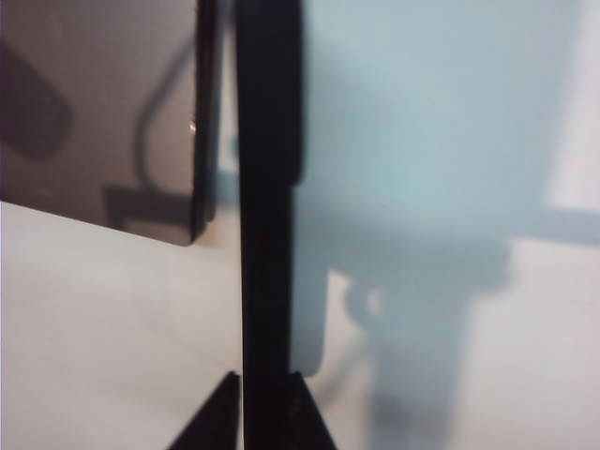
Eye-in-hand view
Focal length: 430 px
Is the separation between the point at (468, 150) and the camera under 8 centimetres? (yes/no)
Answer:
no
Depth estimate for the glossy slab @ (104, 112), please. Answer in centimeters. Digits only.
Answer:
14.2
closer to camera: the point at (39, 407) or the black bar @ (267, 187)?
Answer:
black bar @ (267, 187)
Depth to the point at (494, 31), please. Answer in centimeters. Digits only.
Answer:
12.7
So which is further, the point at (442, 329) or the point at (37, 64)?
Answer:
point at (442, 329)
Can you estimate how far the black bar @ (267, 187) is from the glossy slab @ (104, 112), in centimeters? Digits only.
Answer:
6.0
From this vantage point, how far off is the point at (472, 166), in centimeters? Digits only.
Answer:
14.3
